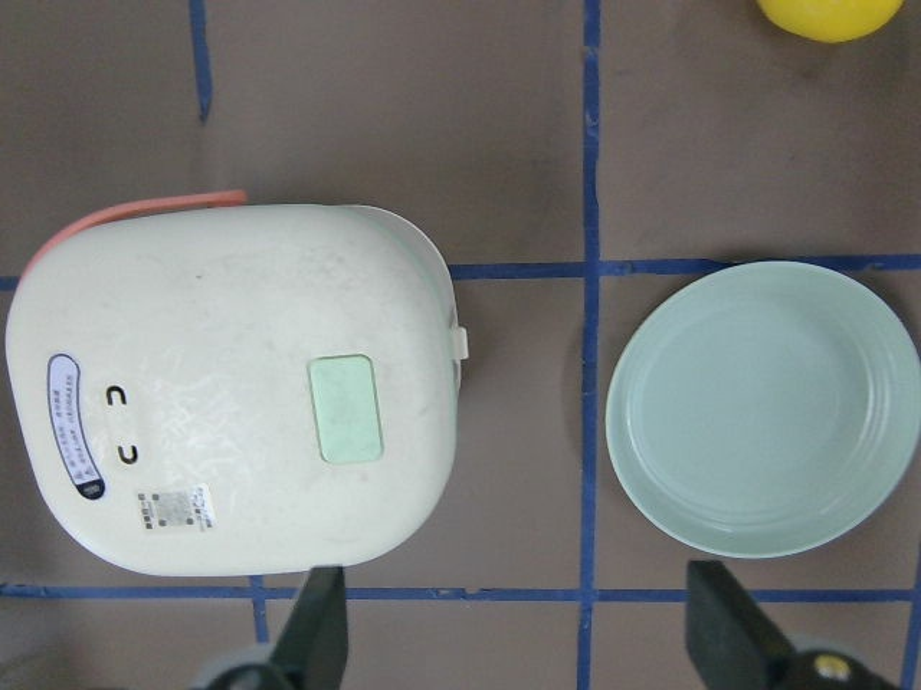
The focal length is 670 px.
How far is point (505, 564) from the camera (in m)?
0.485
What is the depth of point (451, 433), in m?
0.289
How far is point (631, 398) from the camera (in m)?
0.437
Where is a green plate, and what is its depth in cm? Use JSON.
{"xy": [763, 420], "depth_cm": 44.3}
